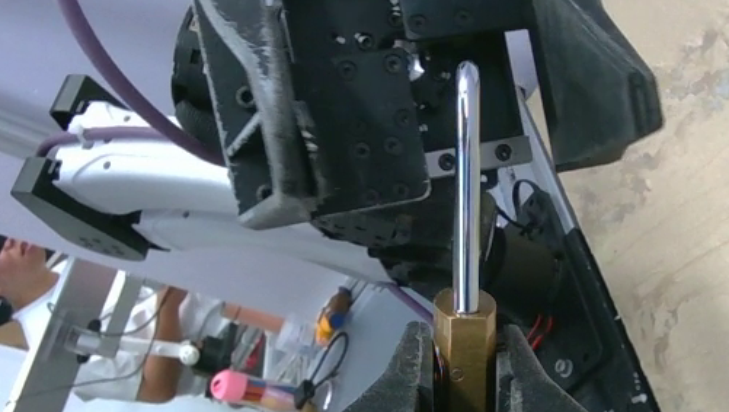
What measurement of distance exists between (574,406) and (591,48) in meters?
0.09

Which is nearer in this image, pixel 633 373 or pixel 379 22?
pixel 379 22

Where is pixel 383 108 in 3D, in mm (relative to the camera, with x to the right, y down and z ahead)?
(7, -31, 211)

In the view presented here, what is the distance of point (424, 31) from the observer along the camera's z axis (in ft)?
0.69

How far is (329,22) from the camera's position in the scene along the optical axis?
0.733 feet

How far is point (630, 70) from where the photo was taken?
0.431ft

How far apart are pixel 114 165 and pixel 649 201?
1.177ft

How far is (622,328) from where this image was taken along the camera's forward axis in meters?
0.41

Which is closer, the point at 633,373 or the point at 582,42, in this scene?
the point at 582,42

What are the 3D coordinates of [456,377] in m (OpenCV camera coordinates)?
(0.015, 0.029, 0.104)

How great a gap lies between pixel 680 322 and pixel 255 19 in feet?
1.03

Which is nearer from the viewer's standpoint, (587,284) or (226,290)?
(587,284)

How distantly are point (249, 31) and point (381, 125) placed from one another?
56mm

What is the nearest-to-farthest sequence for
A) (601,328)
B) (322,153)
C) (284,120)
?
(284,120), (322,153), (601,328)

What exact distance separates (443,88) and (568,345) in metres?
0.28

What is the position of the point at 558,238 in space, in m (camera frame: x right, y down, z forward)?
(0.159, 0.025, 0.503)

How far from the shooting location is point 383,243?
37.2 cm

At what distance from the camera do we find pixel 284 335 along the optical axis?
1.02m

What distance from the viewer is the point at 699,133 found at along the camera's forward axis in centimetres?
41.0

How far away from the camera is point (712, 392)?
1.054 feet

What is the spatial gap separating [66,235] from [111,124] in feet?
0.37

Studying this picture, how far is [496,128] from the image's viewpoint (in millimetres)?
223

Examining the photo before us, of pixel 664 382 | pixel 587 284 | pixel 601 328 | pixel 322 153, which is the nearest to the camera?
pixel 322 153
